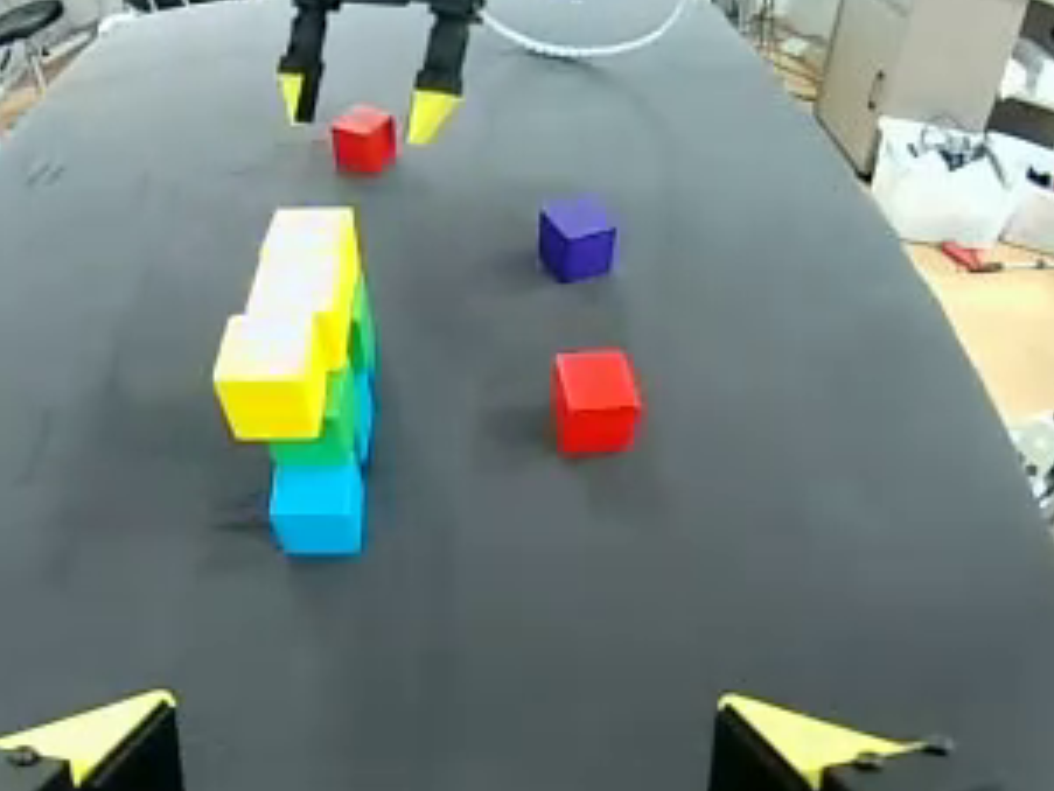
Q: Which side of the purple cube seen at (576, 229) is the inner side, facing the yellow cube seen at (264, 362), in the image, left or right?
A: left
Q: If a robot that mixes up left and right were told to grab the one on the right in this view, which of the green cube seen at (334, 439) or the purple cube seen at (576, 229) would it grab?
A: the green cube
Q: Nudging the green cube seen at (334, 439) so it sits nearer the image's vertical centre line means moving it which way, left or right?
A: right
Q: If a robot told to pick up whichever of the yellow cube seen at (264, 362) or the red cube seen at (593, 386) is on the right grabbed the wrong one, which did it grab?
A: the yellow cube
